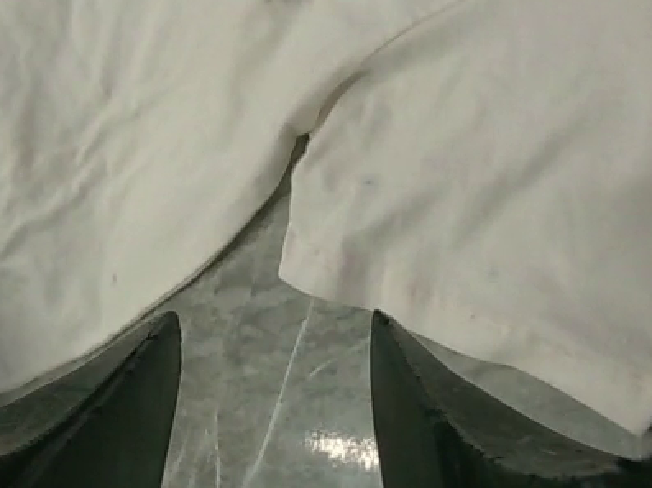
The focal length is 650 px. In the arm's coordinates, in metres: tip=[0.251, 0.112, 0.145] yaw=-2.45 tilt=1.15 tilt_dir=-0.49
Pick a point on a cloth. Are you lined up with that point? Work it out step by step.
Cloth: at (500, 41)
Going straight down, the gripper lands at: (509, 330)
Gap right in the picture ≈ 0.002 m
Gap up in the picture ≈ 0.117 m
Picture right, in the arm's axes = (cos(yaw), sin(yaw)) = (cos(-2.45), sin(-2.45)) = (-0.770, -0.638)
Picture up, in the arm's axes = (-sin(yaw), cos(yaw)) = (0.638, -0.770)
Move = gap right × picture right + gap up × picture up = 0.002 × (-0.770, -0.638) + 0.117 × (0.638, -0.770) = (0.073, -0.091) m
Target = tip + move = (0.251, 0.112) + (0.073, -0.091) = (0.324, 0.021) m
Length of the move = √(0.073² + (-0.091)²) = 0.117 m
Lined up (within 0.02 m)? 0.117 ≥ 0.02, so no
